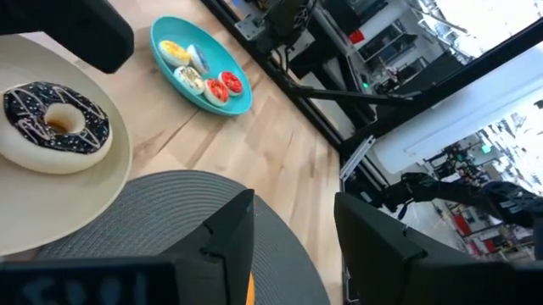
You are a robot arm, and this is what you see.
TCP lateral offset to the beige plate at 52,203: 0.185 metres left
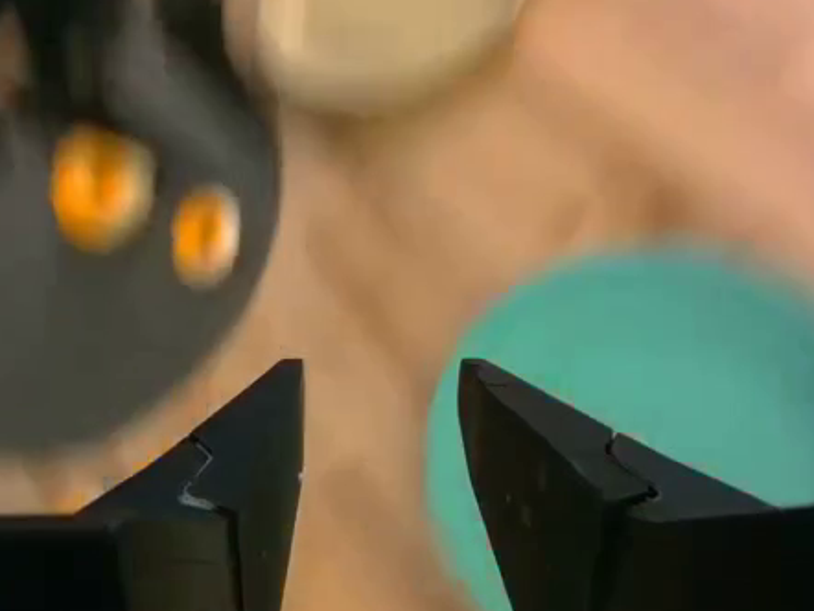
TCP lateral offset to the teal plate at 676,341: 0.151 metres right
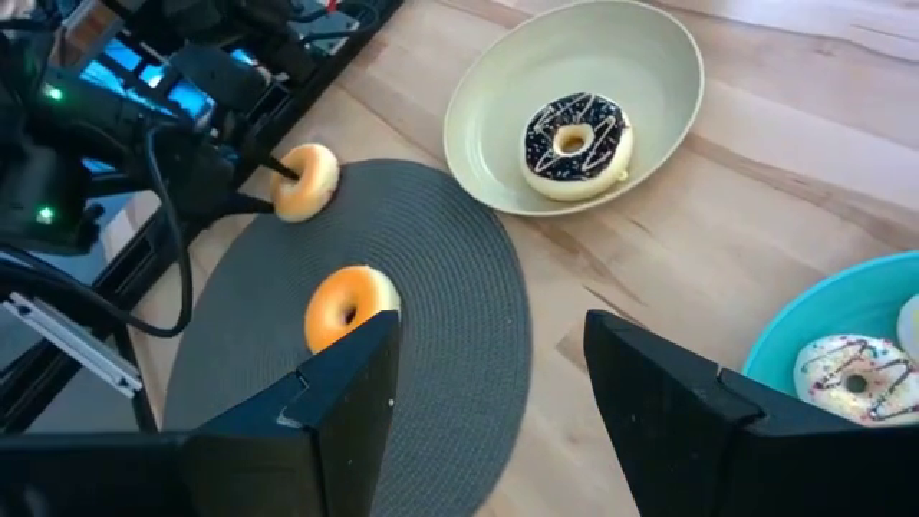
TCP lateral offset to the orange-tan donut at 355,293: 0.089 metres left
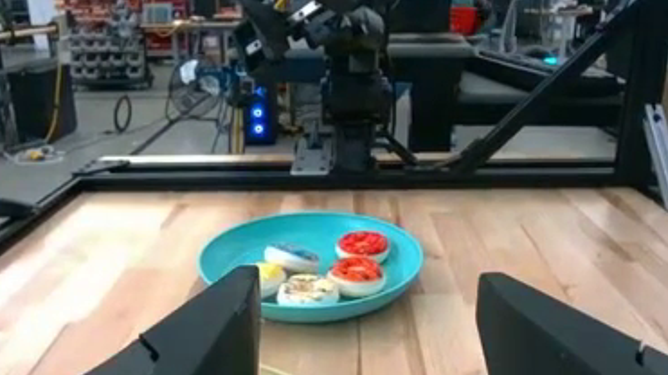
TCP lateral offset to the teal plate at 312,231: 0.022 metres left
